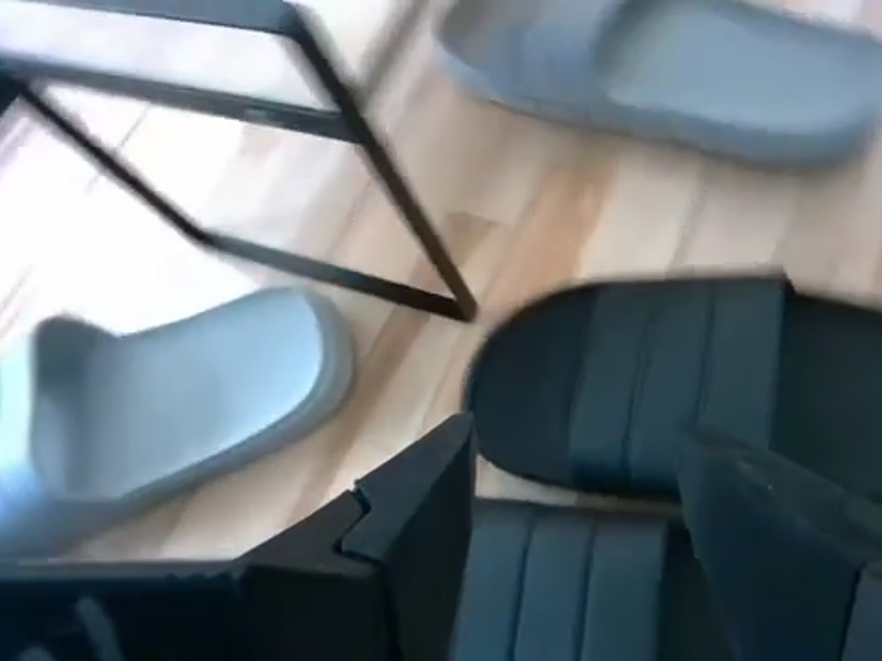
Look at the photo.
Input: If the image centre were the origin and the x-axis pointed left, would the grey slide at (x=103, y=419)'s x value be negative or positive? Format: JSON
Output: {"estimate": "positive"}
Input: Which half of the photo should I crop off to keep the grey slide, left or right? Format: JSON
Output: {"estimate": "right"}
